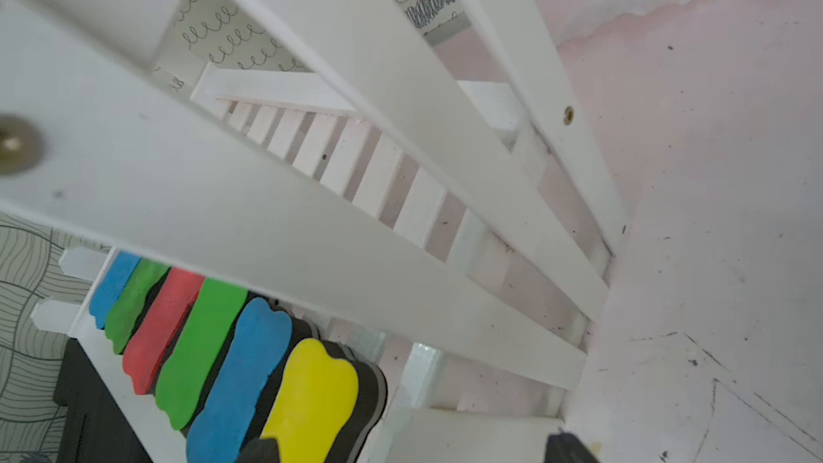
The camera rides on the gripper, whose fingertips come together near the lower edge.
The left/right gap between the gripper fingers and the yellow bone-shaped eraser near 316,422 measures 3.4 centimetres left.
